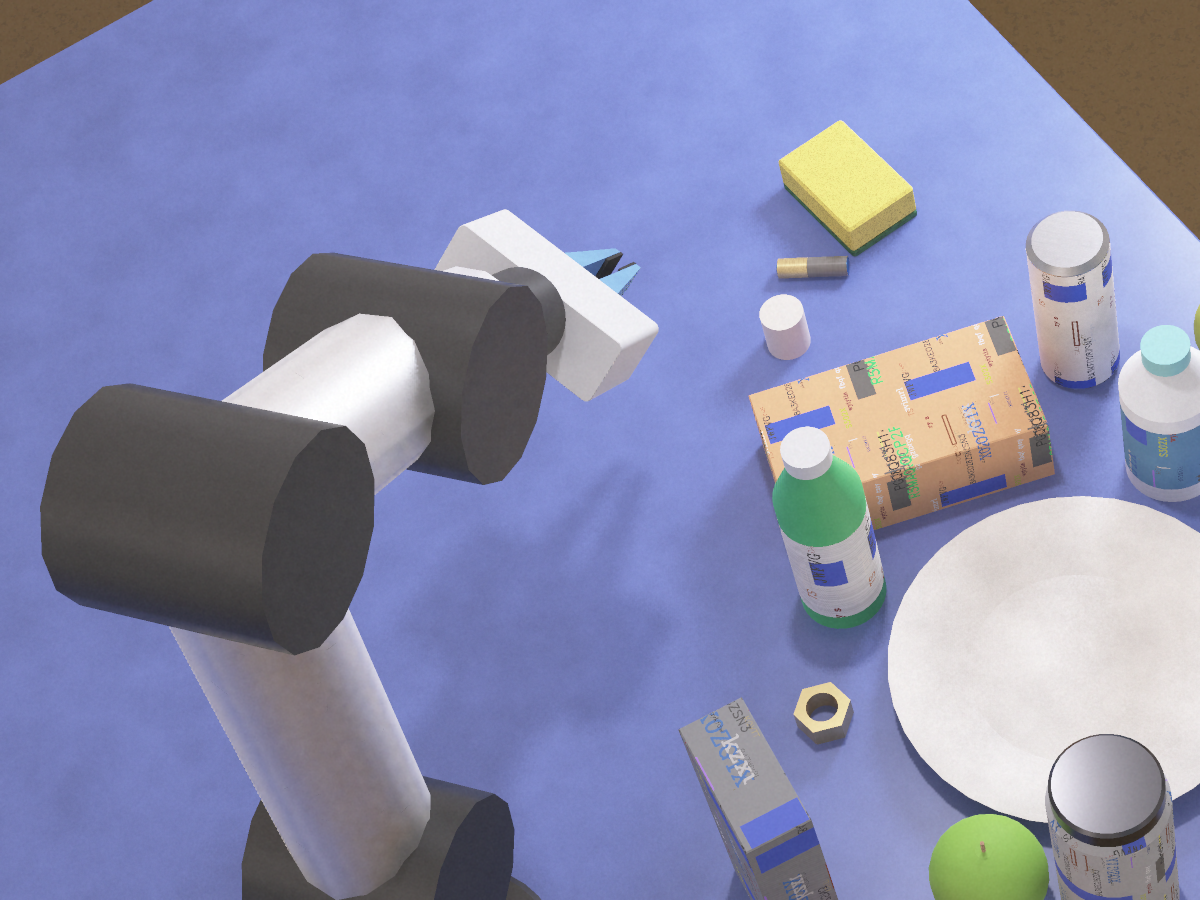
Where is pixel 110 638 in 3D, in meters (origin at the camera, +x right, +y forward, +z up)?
(-0.339, 1.840, -0.131)

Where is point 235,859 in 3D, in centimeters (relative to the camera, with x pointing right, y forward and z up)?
(-23.6, 172.2, -26.5)

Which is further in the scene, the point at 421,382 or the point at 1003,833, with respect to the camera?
the point at 1003,833

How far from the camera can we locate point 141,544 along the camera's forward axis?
3.912 feet

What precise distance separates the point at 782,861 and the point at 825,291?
0.536 metres

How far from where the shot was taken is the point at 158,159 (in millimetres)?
2085

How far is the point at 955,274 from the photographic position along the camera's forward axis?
1.859 meters

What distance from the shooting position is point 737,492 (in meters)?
1.797

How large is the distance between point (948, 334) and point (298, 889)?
0.594 m

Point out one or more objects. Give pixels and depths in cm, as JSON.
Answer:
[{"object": "bottle", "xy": [827, 532], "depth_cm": 162.5}]

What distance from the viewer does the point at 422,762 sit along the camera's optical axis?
5.684 feet

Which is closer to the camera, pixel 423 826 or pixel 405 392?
pixel 405 392

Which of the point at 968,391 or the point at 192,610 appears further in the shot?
the point at 968,391

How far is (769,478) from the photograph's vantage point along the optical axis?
179.8cm

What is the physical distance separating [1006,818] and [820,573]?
7.83 inches

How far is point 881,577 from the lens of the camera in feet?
5.608

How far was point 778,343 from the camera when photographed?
183.4 cm

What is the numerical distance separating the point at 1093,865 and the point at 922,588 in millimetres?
284
